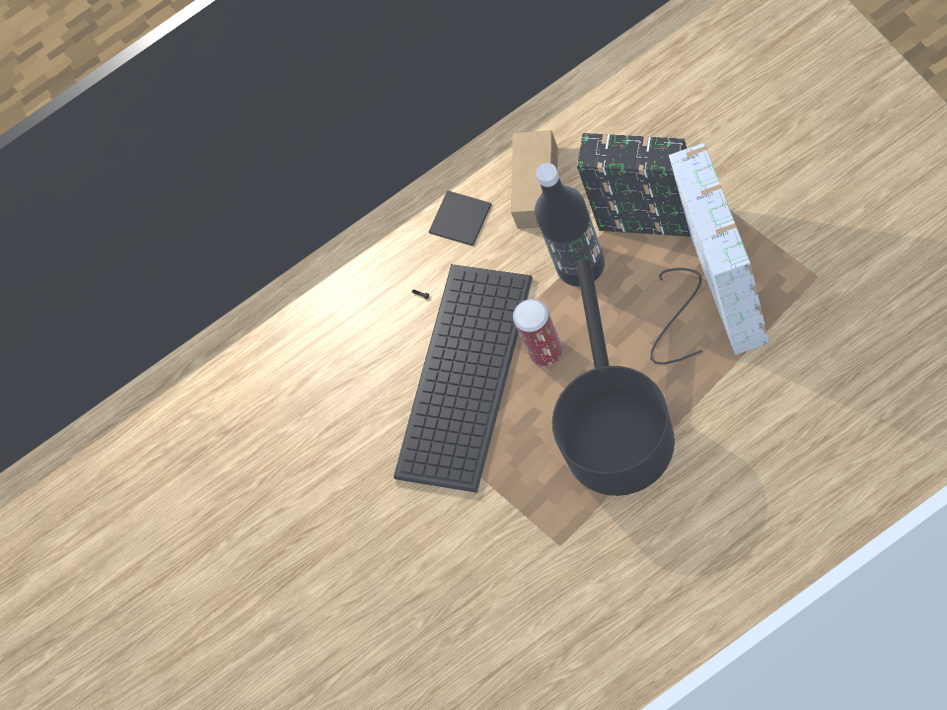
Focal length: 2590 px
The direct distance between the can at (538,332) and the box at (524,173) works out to one foot.
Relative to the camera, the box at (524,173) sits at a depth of thirteen feet.
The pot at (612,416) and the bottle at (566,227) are one foot apart.
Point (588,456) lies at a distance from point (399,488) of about one foot.
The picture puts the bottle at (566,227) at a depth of twelve feet.
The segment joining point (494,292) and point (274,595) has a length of two feet.
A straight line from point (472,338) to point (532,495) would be one foot long.
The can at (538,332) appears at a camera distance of twelve feet.
